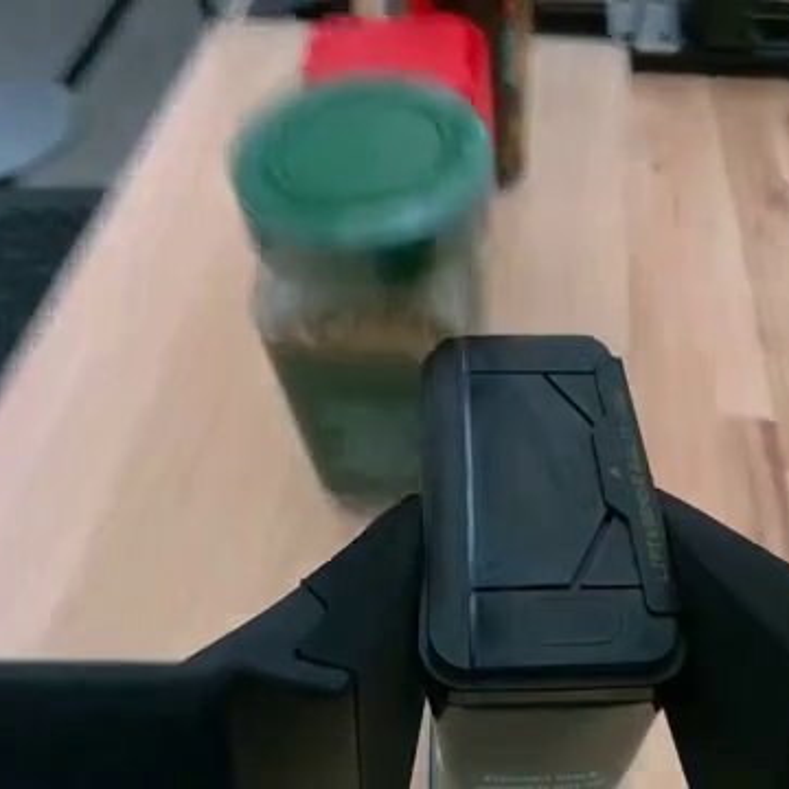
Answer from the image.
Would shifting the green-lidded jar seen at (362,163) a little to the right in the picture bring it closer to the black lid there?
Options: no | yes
yes
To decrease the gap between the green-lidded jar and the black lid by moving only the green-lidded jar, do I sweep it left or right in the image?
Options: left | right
right
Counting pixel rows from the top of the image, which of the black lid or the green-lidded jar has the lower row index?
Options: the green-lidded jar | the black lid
the green-lidded jar
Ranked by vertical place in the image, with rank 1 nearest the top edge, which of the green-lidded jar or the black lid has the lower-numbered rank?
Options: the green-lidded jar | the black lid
the green-lidded jar
